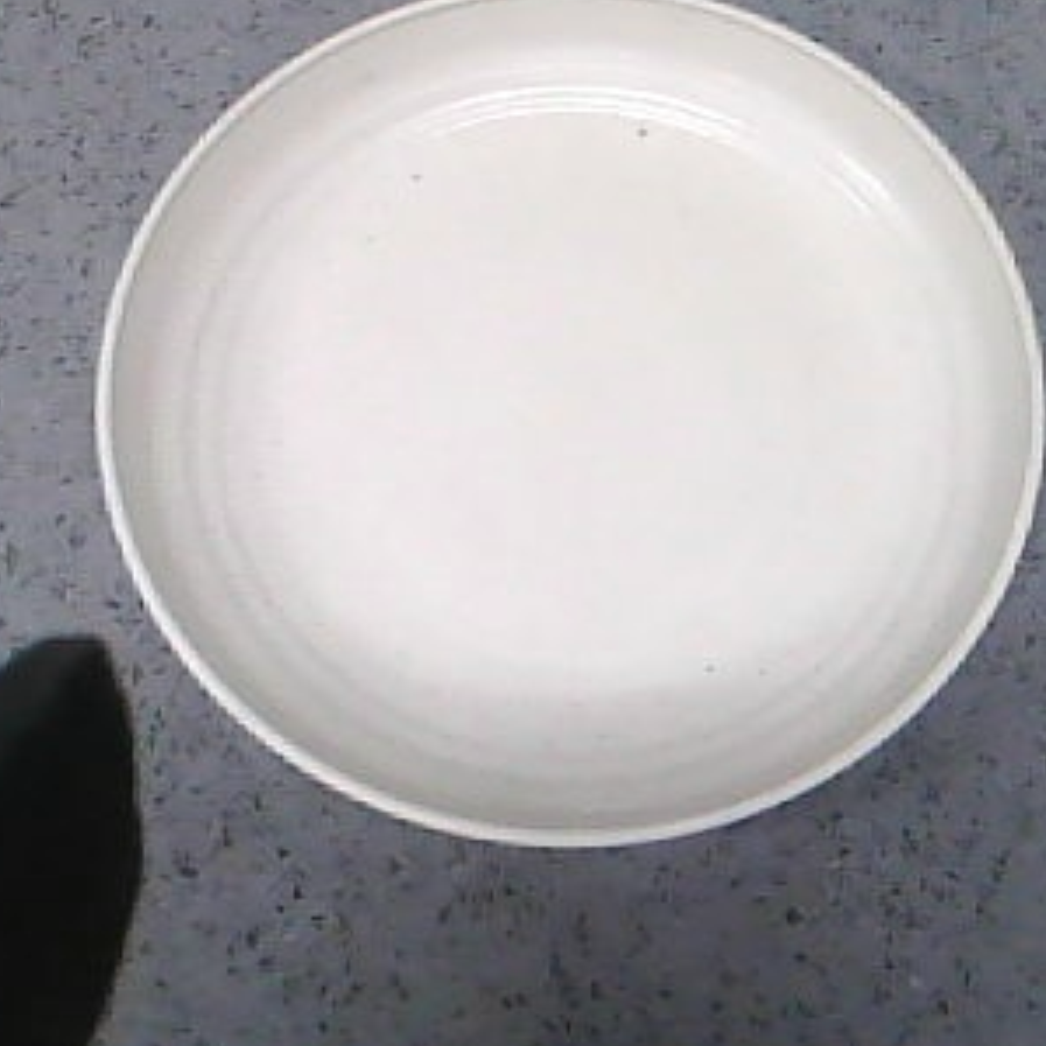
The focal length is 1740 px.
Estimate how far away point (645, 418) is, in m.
0.374
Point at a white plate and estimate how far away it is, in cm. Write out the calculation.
Pixel: (571, 362)
Opposite edges: (99, 412), (1040, 412)
Apparent span = 1040 - 99 = 941 px
Physical span: about 19.1 cm
Depth = focal length * physical span / apparent span = 1740 * 19.1 / 941 = 35.3 cm
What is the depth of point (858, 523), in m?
0.366
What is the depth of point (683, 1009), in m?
0.328
